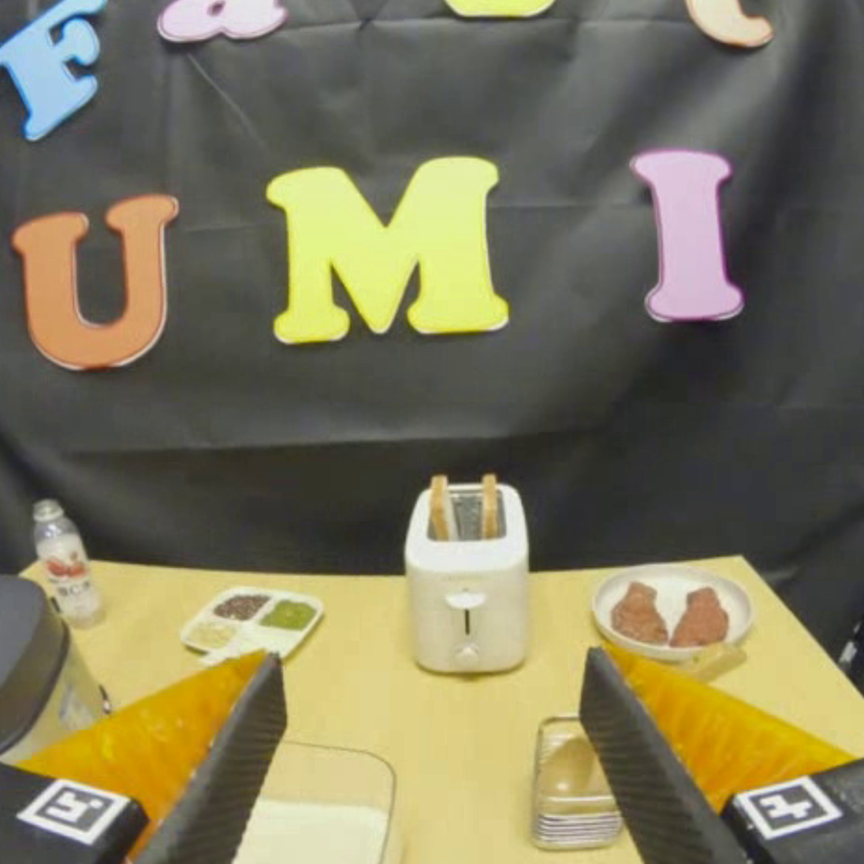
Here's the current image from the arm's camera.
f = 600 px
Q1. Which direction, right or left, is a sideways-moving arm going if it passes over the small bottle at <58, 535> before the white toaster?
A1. Right.

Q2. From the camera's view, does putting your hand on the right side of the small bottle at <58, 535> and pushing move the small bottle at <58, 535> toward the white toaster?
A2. No.

